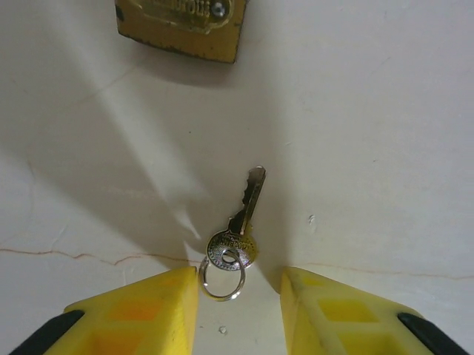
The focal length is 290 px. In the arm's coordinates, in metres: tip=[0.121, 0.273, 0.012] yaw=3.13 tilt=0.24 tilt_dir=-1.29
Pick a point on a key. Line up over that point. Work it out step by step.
Key: pixel (235, 238)
Spot straight below the gripper: (239, 281)
Offset right in the image ≈ -0.001 m
Offset up in the image ≈ 0.016 m
Image right, in the arm's axes = (cos(yaw), sin(yaw)) = (cos(3.13), sin(3.13)) = (-1.000, 0.012)
Image up, in the arm's axes = (-sin(yaw), cos(yaw)) = (-0.012, -1.000)
Move = offset right × image right + offset up × image up = -0.001 × (-1.000, 0.012) + 0.016 × (-0.012, -1.000) = (0.001, -0.016) m
New position = tip + move = (0.121, 0.273) + (0.001, -0.016) = (0.122, 0.257) m
Length of the move = √(0.001² + (-0.016)²) = 0.016 m
Lined up to begin with (within 0.02 m)? 0.016 < 0.02, so yes
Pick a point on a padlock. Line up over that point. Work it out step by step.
Padlock: pixel (201, 29)
Spot straight below the gripper: (239, 281)
Offset right in the image ≈ -0.007 m
Offset up in the image ≈ 0.072 m
Image right, in the arm's axes = (cos(yaw), sin(yaw)) = (cos(3.13), sin(3.13)) = (-1.000, 0.012)
Image up, in the arm's axes = (-sin(yaw), cos(yaw)) = (-0.012, -1.000)
Move = offset right × image right + offset up × image up = -0.007 × (-1.000, 0.012) + 0.072 × (-0.012, -1.000) = (0.006, -0.072) m
New position = tip + move = (0.121, 0.273) + (0.006, -0.072) = (0.127, 0.201) m
Length of the move = √(0.006² + (-0.072)²) = 0.072 m
Lined up to begin with (within 0.02 m)? 0.072 ≥ 0.02, so no
